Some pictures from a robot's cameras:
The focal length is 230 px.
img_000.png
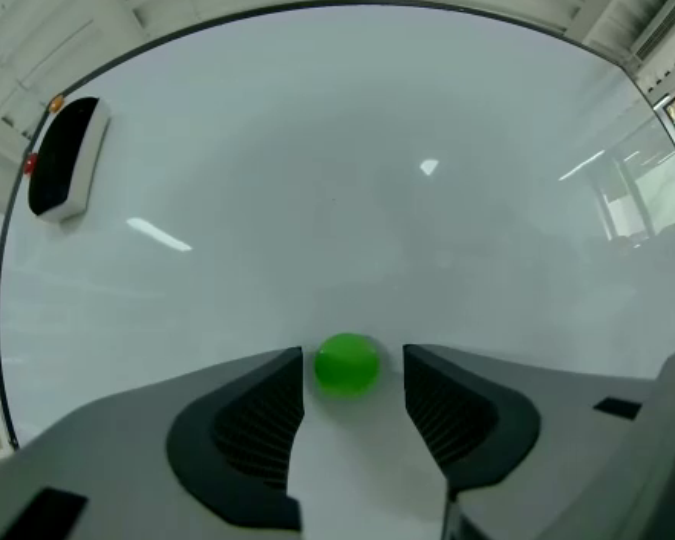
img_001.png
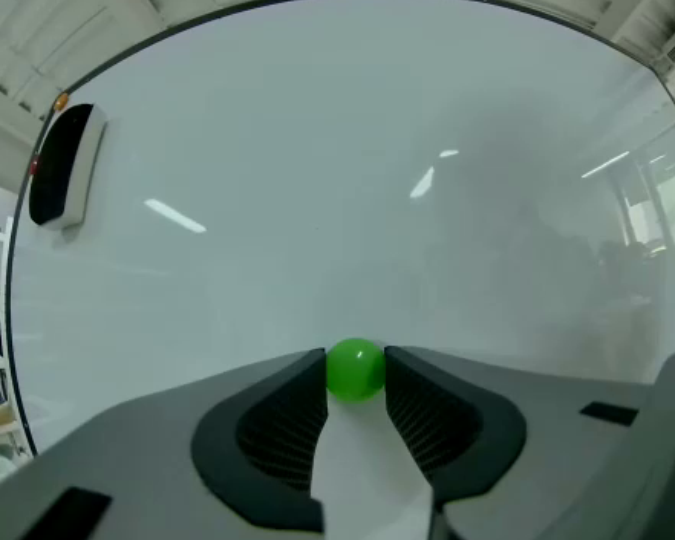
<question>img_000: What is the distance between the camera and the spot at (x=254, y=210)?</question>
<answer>12.5 cm</answer>
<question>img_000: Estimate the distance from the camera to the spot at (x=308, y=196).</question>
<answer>12.6 cm</answer>
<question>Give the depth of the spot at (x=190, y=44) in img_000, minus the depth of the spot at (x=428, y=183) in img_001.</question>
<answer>3.4 cm</answer>
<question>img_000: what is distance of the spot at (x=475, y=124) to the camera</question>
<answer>13.4 cm</answer>
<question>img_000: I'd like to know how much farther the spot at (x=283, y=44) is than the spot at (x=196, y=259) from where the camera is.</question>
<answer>2.8 cm</answer>
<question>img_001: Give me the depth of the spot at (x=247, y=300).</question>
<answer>12.2 cm</answer>
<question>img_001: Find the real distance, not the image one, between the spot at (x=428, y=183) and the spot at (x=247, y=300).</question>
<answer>12.2 cm</answer>
